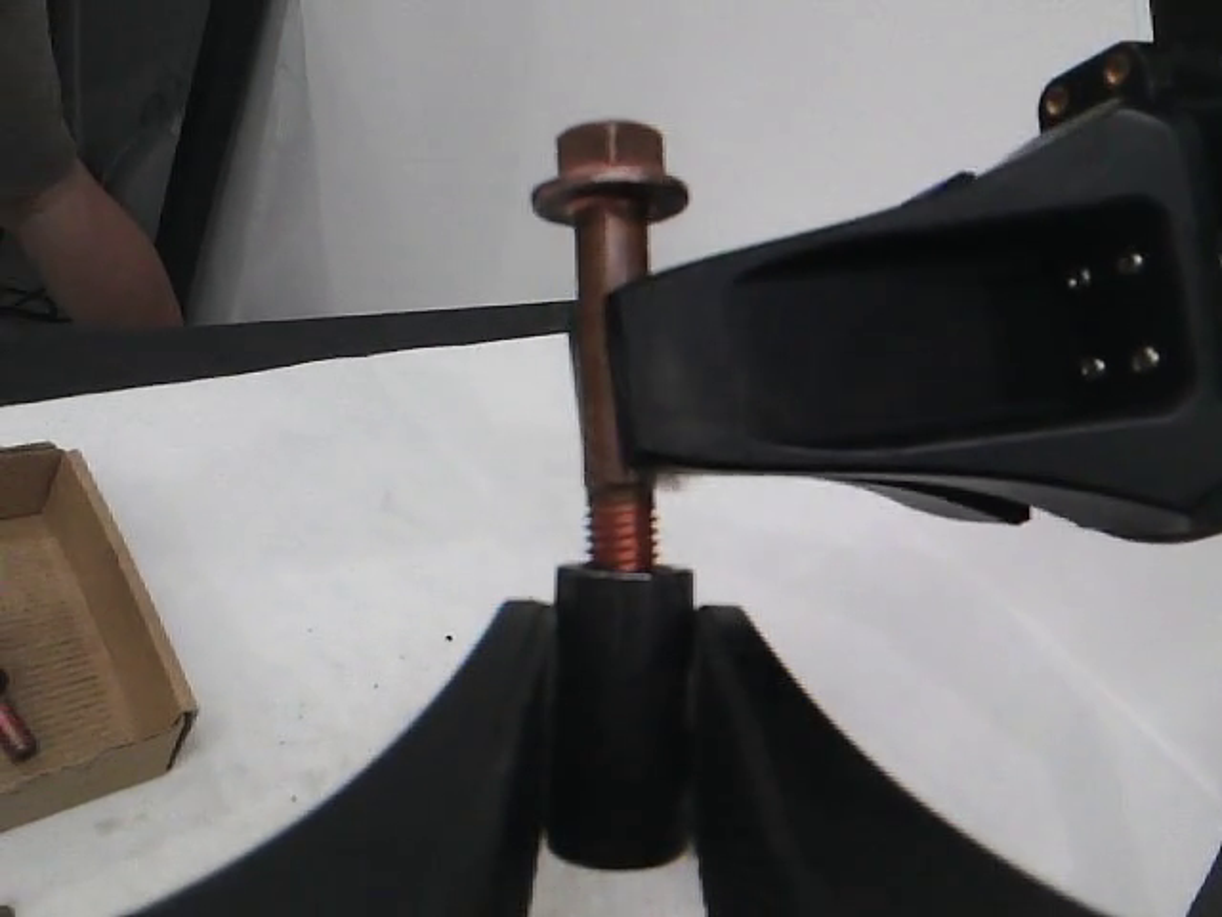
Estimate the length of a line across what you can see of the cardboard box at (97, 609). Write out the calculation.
Physical size ≈ 13.1 cm
Opposite edges: (97, 490), (97, 797)
Apparent size = 797 − 490 = 307 px
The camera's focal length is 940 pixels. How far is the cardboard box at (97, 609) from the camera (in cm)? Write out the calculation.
Distance from the camera = focal length × physical size ÷ apparent size = 940 × 13.1 ÷ 307 = 40.1 cm
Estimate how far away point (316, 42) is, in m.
1.290
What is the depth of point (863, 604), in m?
0.687
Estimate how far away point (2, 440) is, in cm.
47.1
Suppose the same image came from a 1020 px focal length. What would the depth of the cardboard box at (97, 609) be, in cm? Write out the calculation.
Distance from the camera = focal length × physical size ÷ apparent size = 1020 × 13.1 ÷ 307 = 43.5 cm
